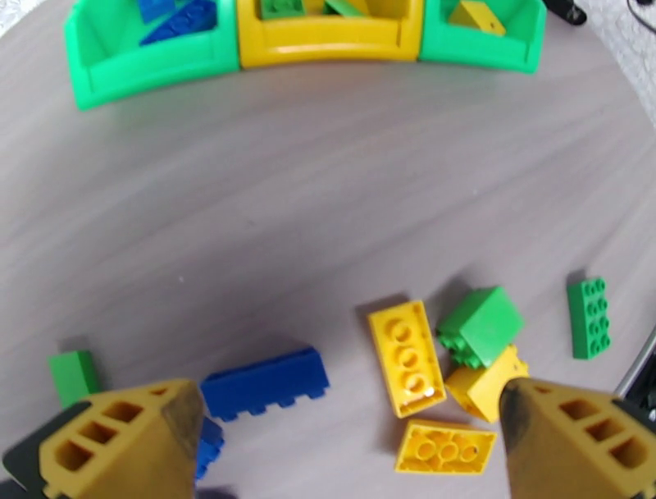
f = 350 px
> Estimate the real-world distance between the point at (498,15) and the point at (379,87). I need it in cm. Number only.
15.5
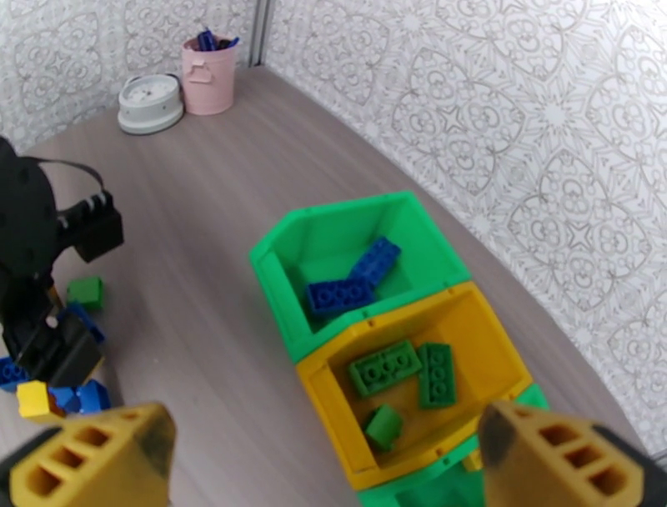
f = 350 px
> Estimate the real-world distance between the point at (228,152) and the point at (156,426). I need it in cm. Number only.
44.6
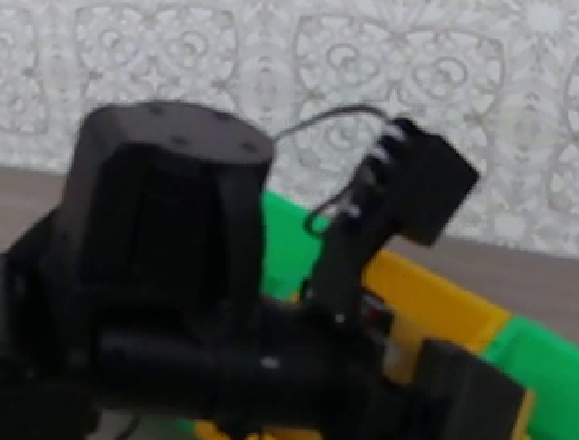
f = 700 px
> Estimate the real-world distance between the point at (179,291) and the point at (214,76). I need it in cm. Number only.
45.7
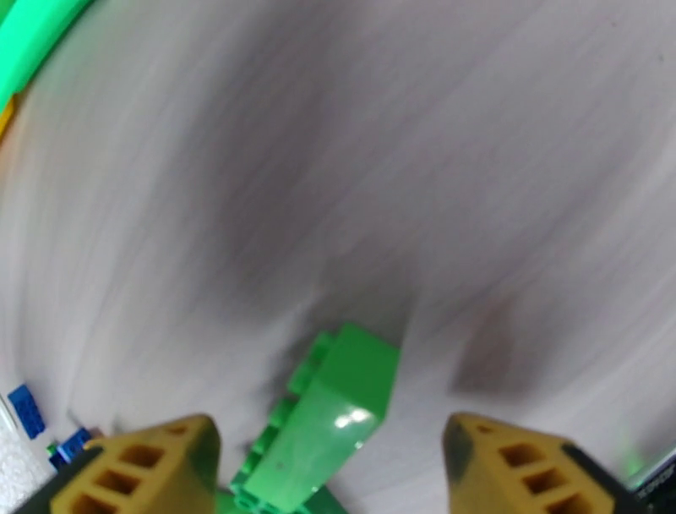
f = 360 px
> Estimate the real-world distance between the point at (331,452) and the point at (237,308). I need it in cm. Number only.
5.5
